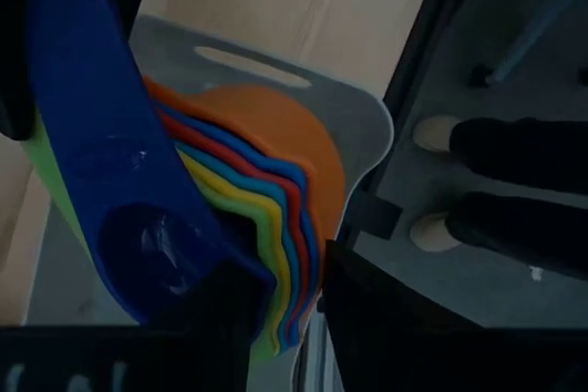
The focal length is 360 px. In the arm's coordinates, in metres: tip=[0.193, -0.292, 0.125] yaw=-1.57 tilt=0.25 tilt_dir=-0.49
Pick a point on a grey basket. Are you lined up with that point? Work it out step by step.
Grey basket: at (360, 115)
Spot straight below the gripper: (290, 258)
Offset right in the image ≈ 0.051 m
Offset up in the image ≈ 0.050 m
Image right, in the arm's axes = (cos(yaw), sin(yaw)) = (cos(-1.57), sin(-1.57)) = (0.001, -1.000)
Image up, in the arm's axes = (-sin(yaw), cos(yaw)) = (1.000, 0.001)
Move = offset right * image right + offset up * image up = 0.051 * (0.001, -1.000) + 0.050 * (1.000, 0.001) = (0.050, -0.051) m
Goal = tip + move = (0.193, -0.292) + (0.050, -0.051) = (0.243, -0.343) m
Length of the move = sqrt(0.050^2 + (-0.051)^2) = 0.071 m
Lined up (within 0.02 m)? 0.071 >= 0.02, so no
